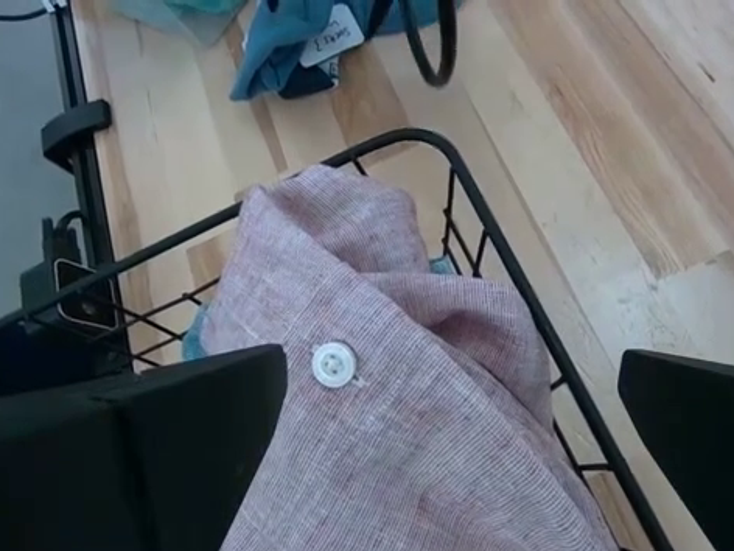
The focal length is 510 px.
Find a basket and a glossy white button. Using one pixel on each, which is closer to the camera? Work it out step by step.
Basket: pixel (25, 318), depth: about 21.3 cm
Glossy white button: pixel (333, 360), depth: about 14.6 cm
Compare the depths: 14.6 < 21.3
Closer to the camera: glossy white button
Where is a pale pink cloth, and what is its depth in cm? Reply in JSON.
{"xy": [415, 469], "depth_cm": 14.9}
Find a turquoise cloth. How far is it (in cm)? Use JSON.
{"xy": [280, 30], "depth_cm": 31.8}
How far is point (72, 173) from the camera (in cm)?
41.1
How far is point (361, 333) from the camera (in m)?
0.146
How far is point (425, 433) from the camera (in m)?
0.144
